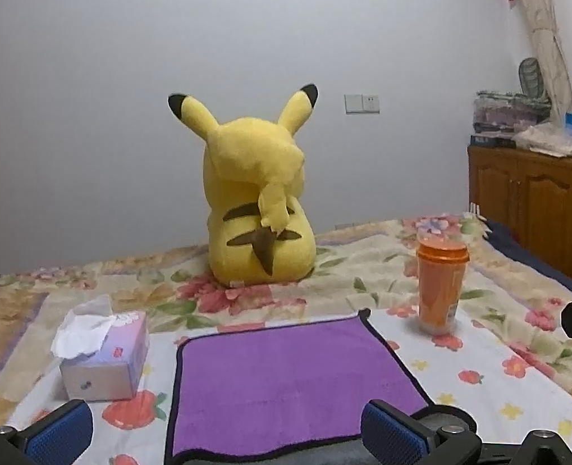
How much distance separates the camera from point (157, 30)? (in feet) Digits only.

5.3

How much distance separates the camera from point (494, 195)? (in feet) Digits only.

6.1

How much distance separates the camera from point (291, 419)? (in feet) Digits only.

1.4

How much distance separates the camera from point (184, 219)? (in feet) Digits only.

6.0

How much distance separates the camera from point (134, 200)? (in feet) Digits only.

5.8

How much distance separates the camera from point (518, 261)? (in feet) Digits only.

3.1

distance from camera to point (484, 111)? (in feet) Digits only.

6.1

